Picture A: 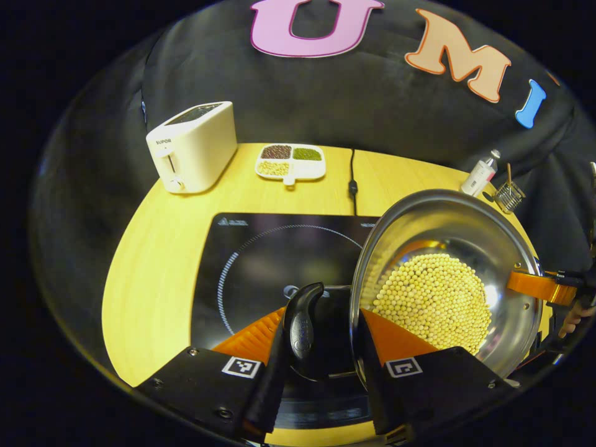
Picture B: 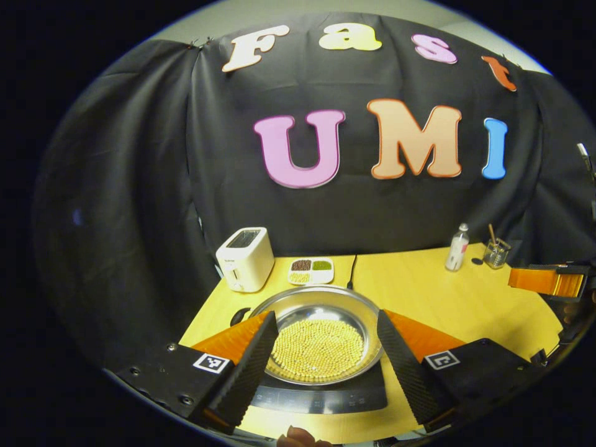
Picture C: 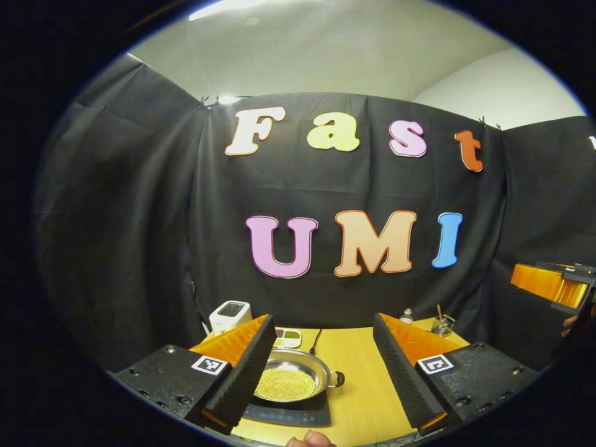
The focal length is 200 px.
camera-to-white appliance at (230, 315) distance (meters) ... 0.653
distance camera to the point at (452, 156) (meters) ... 0.675
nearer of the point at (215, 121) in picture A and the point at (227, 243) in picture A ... point at (227, 243) in picture A
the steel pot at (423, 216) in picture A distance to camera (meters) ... 0.172
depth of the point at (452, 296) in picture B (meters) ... 0.414
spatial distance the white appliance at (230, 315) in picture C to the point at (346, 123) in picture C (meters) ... 1.011
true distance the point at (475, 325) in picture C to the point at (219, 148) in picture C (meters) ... 1.683
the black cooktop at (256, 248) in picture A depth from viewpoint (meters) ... 0.242
